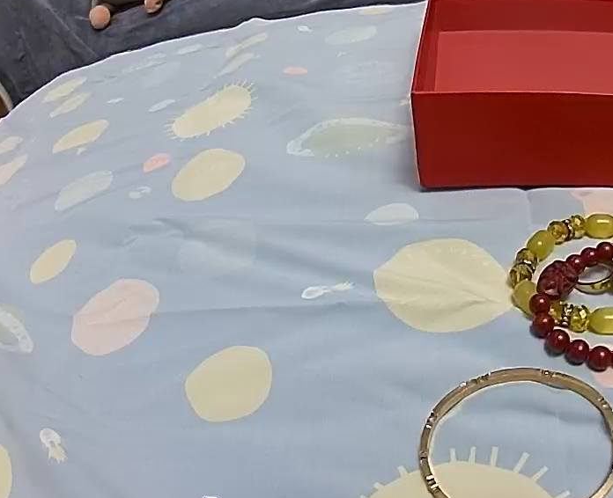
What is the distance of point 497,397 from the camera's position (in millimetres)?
160

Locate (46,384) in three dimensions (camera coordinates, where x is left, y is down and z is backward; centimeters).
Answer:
(11.7, 5.2, -21.3)

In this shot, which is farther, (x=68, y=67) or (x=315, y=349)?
(x=68, y=67)

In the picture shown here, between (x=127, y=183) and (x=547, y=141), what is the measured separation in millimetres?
249

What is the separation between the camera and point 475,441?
0.492ft

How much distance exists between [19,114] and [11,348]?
1.463 feet

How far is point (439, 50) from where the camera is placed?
1.265 ft

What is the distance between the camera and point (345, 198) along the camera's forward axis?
26.1cm

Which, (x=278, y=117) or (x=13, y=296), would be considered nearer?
(x=13, y=296)

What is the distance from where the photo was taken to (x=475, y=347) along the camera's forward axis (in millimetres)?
177

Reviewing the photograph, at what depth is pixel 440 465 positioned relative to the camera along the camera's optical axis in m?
0.147

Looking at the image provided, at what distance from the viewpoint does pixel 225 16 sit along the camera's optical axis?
99.1 centimetres

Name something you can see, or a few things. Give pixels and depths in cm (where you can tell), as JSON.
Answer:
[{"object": "cloth", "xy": [185, 297], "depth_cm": 23.6}, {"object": "yellow bead bracelet", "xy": [590, 231]}]

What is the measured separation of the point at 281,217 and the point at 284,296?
0.055m

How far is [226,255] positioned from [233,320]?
42 millimetres

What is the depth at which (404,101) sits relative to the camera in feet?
1.082

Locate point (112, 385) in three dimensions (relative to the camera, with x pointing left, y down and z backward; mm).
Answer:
(82, 52, -209)

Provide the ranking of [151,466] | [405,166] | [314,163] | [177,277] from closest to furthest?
[151,466] → [177,277] → [405,166] → [314,163]
